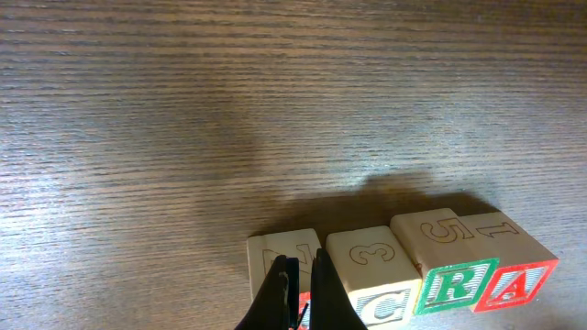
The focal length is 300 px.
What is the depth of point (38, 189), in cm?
9.8
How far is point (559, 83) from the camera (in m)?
0.114
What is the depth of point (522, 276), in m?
0.123
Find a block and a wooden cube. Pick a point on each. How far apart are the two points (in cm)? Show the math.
Block: at (441, 246), depth ≈ 11.8 cm
Wooden cube: at (528, 262), depth ≈ 12.0 cm
Offset in the image plane ≈ 3.7 cm
Depth offset = 12.0 - 11.8 = 0.2 cm
Total distance = √(offset in the image plane² + depth offset²) = √(3.7² + 0.2²) = 3.7 cm
